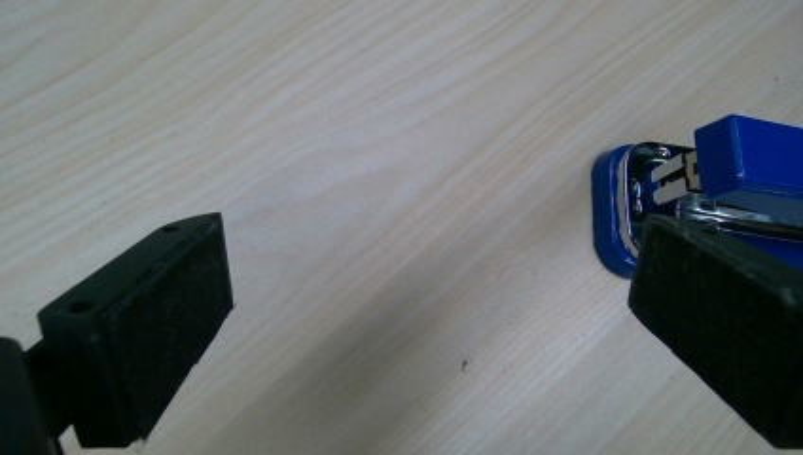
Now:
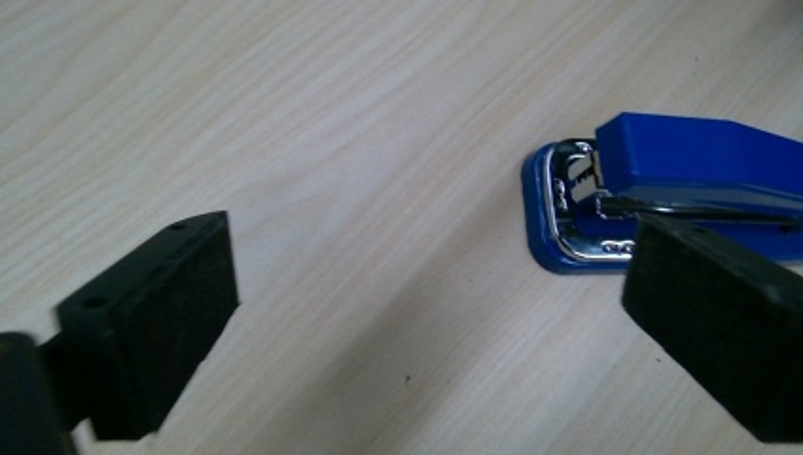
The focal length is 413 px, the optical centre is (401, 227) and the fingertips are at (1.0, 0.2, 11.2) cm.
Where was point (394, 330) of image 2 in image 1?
[455, 313]
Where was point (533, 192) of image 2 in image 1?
[604, 192]
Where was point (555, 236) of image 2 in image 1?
[628, 237]
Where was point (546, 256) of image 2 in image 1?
[612, 258]
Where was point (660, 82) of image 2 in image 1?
[737, 98]
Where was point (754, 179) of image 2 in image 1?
out of view
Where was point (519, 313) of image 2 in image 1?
[581, 311]
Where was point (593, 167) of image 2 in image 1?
[684, 170]
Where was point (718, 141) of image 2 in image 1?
out of view
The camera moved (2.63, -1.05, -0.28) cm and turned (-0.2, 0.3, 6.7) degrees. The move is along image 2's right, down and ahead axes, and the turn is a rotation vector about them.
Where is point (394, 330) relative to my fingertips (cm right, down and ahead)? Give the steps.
Same point in image 1: (455, 313)
Lens distortion: small
Corrected for the turn = (455, 313) rotated by (0.2, -0.3, -6.7) degrees = (462, 305)
Parallax in x = 462 - 394 = 68 px
Pixels from centre = 462 - 401 = 61 px
Depth = (focal length · move right - pixels from centre · move ahead) / parallax = (413 · 2.63 - 61 · (-0.28)) / 68 = (1086.19 - (-17.08)) / 68 = 1103.27 / 68 = 16.2 cm
Right of the camera = (x - centre x) · depth / focal length = (394 - 401) · 16.2 / 413 = -0.3 cm
Down from the camera = (y - centre y) · depth / focal length = (330 - 227) · 16.2 / 413 = 4.0 cm
Offset = (right, down, depth) - fingertips = (-0.3, 4.0, 16.2) - (1.0, 0.2, 11.2) = (-1.3, 3.8, 5.0) cm
Between the fingers? no
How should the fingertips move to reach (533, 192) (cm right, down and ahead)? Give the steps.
Same point in image 1: (604, 192)
Lens distortion: small
Corrected for the turn = (604, 192) rotated by (0.2, -0.3, -6.7) degrees = (596, 167)
Parallax in x = 596 - 533 = 63 px
Pixels from centre = 596 - 401 = 195 px
Depth = (focal length · move right - pixels from centre · move ahead) / parallax = (413 · 2.63 - 195 · (-0.28)) / 63 = (1086.19 - (-54.6)) / 63 = 1140.79 / 63 = 18.1 cm
Right of the camera = (x - centre x) · depth / focal length = (533 - 401) · 18.1 / 413 = 5.8 cm
Down from the camera = (y - centre y) · depth / focal length = (192 - 227) · 18.1 / 413 = -1.5 cm
Offset = (right, down, depth) - fingertips = (5.8, -1.5, 18.1) - (1.0, 0.2, 11.2) = (4.8, -1.7, 6.9) cm
Between the fingers? no
